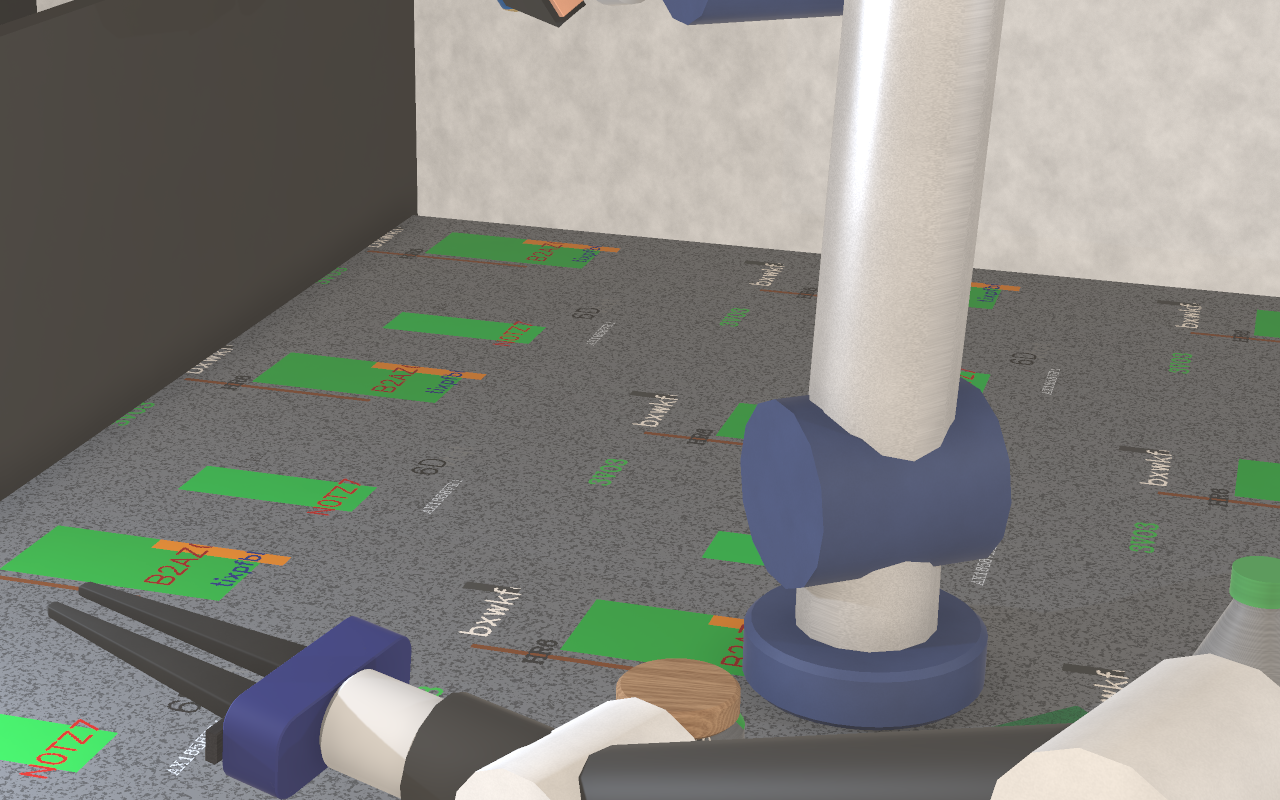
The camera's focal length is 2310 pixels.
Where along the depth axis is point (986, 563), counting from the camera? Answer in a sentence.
The depth of point (986, 563) is 146.8 cm.
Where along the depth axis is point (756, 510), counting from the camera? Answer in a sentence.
The depth of point (756, 510) is 128.8 cm.
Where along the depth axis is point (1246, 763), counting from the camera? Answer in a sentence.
The depth of point (1246, 763) is 65.4 cm.
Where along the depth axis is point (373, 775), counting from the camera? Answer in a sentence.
The depth of point (373, 775) is 94.1 cm.
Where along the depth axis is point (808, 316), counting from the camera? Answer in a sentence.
The depth of point (808, 316) is 194.1 cm.
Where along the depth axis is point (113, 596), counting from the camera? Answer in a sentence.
The depth of point (113, 596) is 102.7 cm.
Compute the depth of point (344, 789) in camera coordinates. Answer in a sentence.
The depth of point (344, 789) is 118.8 cm.
